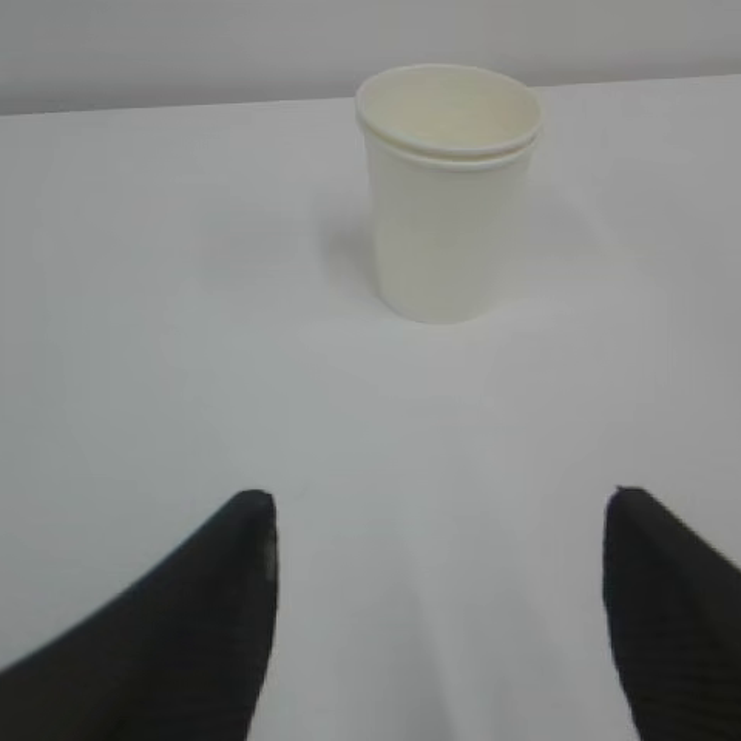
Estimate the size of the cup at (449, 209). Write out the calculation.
Physical size ≈ 10.6 cm
Edge pixels: (449, 65), (449, 321)
Size in pixels = 321 - 65 = 256 px
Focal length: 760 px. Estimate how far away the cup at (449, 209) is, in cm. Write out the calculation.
Depth = focal length · physical size / size in pixels = 760 · 10.6 / 256 = 31.5 cm
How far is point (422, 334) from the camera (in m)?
0.32
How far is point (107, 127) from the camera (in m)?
0.44
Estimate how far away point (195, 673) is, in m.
0.08
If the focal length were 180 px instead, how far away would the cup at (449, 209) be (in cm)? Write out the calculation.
Depth = focal length · physical size / size in pixels = 180 · 10.6 / 256 = 7.5 cm
